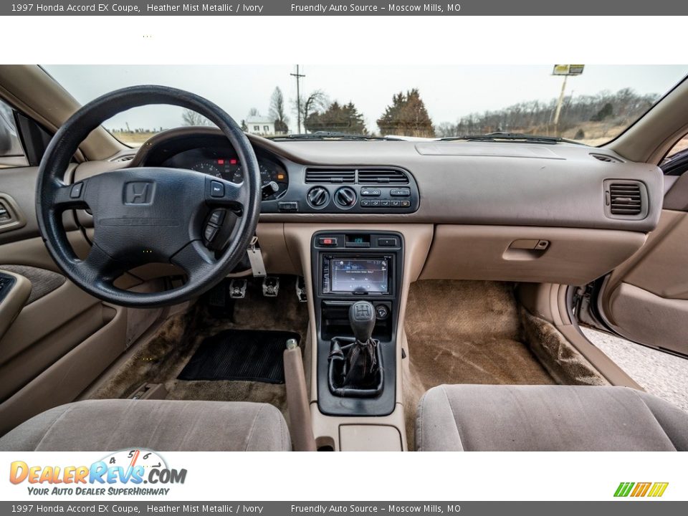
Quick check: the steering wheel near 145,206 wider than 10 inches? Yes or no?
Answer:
yes
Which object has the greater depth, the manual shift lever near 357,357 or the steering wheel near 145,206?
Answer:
the manual shift lever
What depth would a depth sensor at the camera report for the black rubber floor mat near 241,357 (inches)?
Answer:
44 inches
